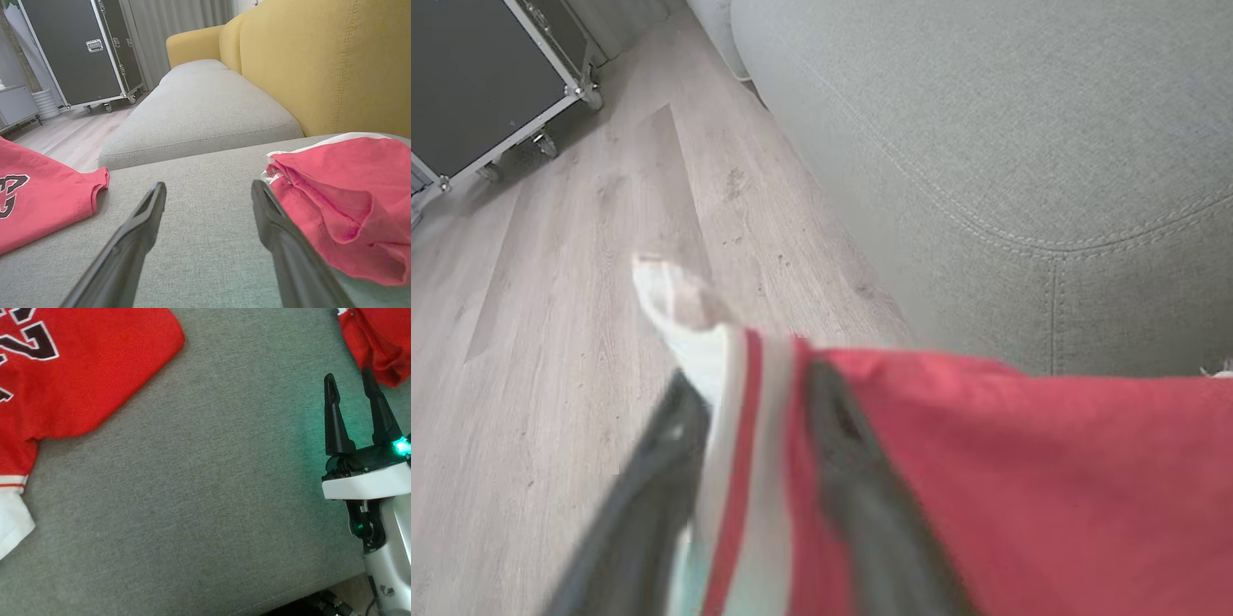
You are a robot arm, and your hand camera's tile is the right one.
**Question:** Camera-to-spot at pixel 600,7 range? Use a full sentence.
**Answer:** The z-distance from the camera to the spot at pixel 600,7 is 2.668 metres.

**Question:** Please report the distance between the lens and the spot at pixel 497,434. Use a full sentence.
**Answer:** In this image, the depth of the spot at pixel 497,434 is roughly 0.969 metres.

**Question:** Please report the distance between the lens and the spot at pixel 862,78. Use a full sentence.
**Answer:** Relative to the camera, the spot at pixel 862,78 sits at a depth of 0.533 metres.

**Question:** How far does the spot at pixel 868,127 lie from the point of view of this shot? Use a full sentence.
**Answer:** In camera coordinates, the spot at pixel 868,127 has a depth of 0.490 metres.

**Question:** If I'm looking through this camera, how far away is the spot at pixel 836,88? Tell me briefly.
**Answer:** The depth of the spot at pixel 836,88 is 0.568 metres.

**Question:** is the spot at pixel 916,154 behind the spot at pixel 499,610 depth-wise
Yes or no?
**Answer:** No

